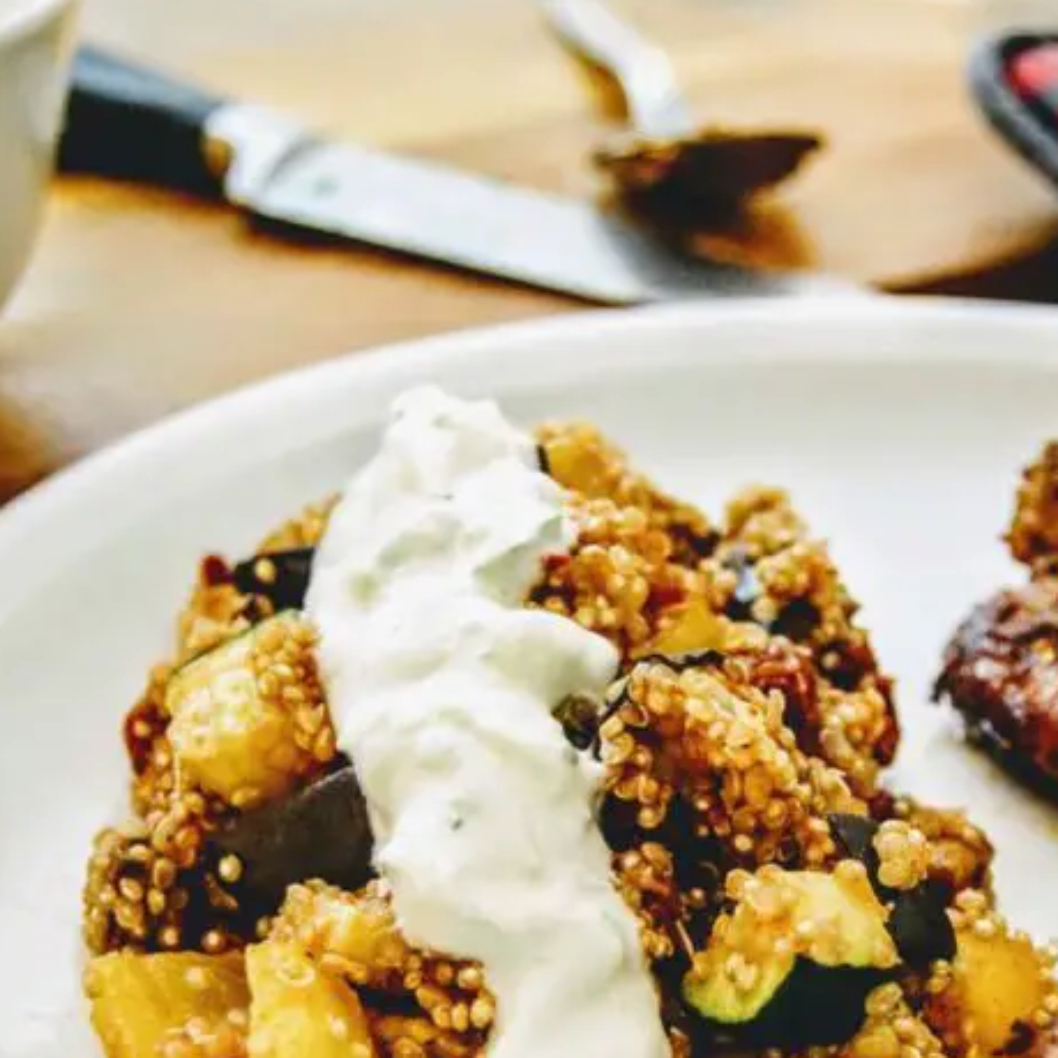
Say which is nearer to the lens: the kitchen knife or the zucchini slice at <794, 957>.
The zucchini slice, by the look of it.
Is point <575, 393> further away from the camera than the quinoa salad?
yep
What distance separates point <413, 575> from the camera (millimetres)?
Its depth is about 390 millimeters.
Compute the depth difference, point <344, 268> minus point <413, 752>. Use millimetres.
252 millimeters more distance.
How far is the kitchen knife at <379, 190> from the zucchini slice at <794, 957> (millimetres)?
About 332 millimeters, straight-line.
